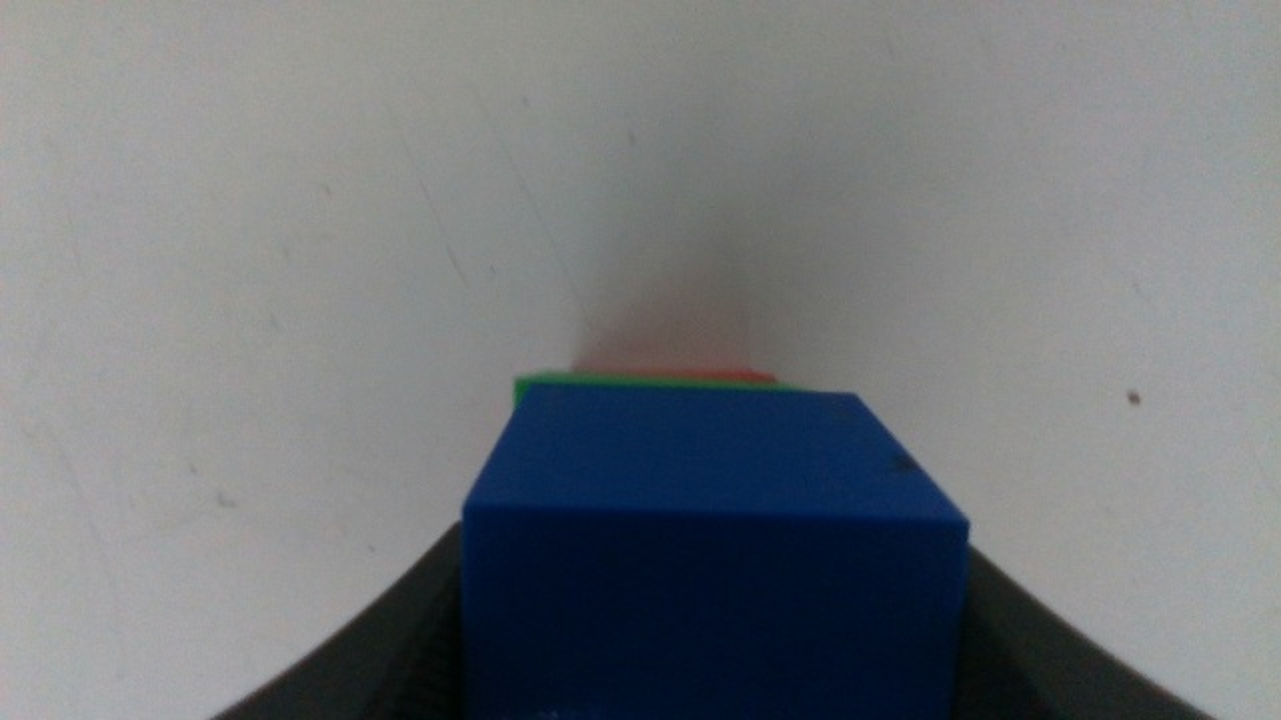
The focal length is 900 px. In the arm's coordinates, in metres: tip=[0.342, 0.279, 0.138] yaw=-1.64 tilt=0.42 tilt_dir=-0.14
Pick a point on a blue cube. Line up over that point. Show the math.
Blue cube: at (713, 533)
Spot straight below the gripper: (683, 608)
Offset right in the image ≈ 0.002 m
Offset up in the image ≈ 0.012 m
Image right, in the arm's axes = (cos(yaw), sin(yaw)) = (cos(-1.64), sin(-1.64)) = (-0.069, -0.998)
Image up, in the arm's axes = (-sin(yaw), cos(yaw)) = (0.998, -0.069)
Move = offset right * image right + offset up * image up = 0.002 * (-0.069, -0.998) + 0.012 * (0.998, -0.069) = (0.012, -0.003) m
New position = tip + move = (0.342, 0.279) + (0.012, -0.003) = (0.354, 0.276) m
Length of the move = sqrt(0.012^2 + (-0.003)^2) = 0.012 m
Already lined up (within 0.02 m)? 0.012 < 0.02, so yes
